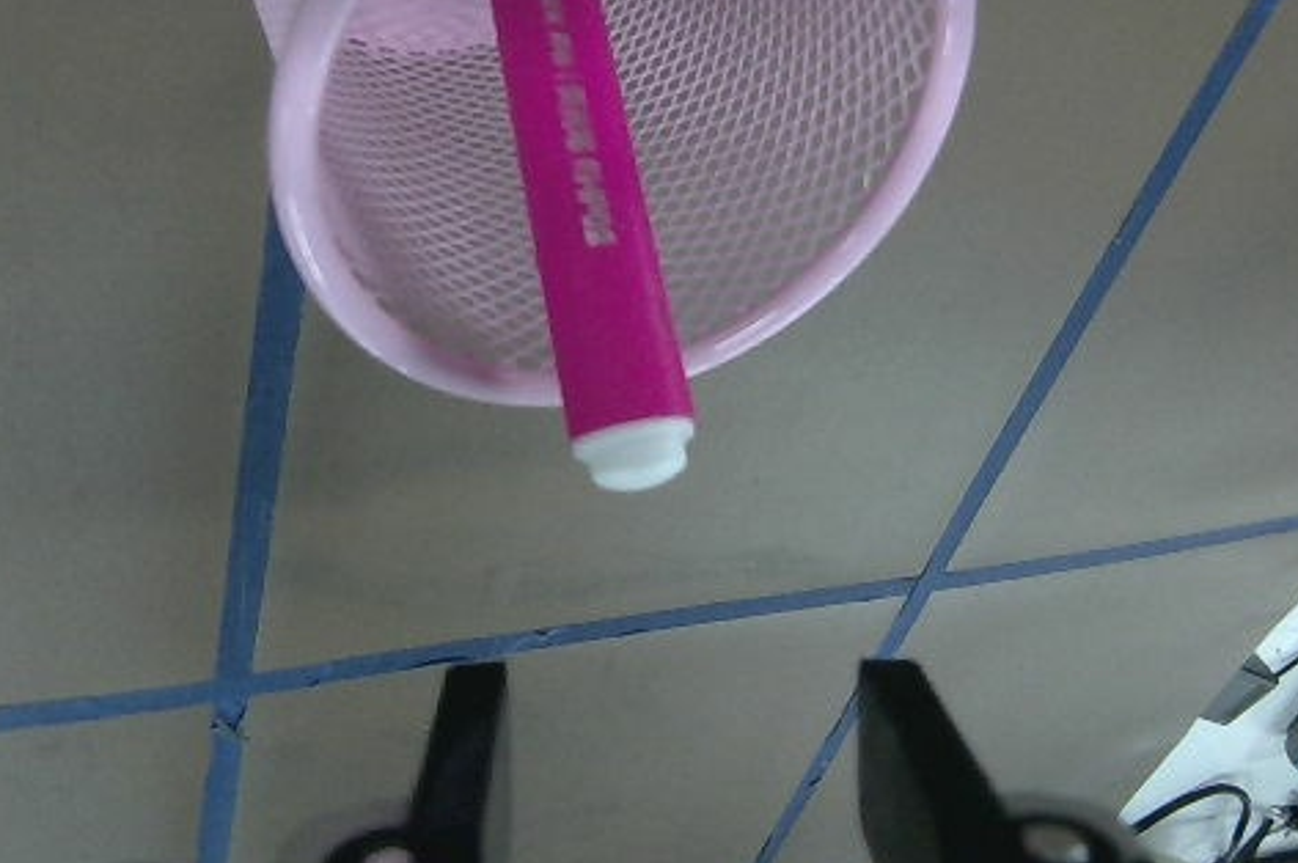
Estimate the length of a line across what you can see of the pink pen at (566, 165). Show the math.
Actual size ≈ 1.4 cm
Endpoints: (523, 175), (633, 151)
Size in pixels = √((633 − 523)² + (175 − 151)²) = 113 px
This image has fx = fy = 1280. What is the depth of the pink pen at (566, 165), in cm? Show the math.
Depth = focal length × actual size / size in pixels = 1280 × 1.4 / 113 = 15.9 cm
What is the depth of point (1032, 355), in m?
0.389
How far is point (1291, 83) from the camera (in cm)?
35.1
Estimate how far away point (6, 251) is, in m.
0.246
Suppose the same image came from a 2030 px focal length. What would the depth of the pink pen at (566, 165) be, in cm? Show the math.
Depth = focal length × actual size / size in pixels = 2030 × 1.4 / 113 = 25.2 cm
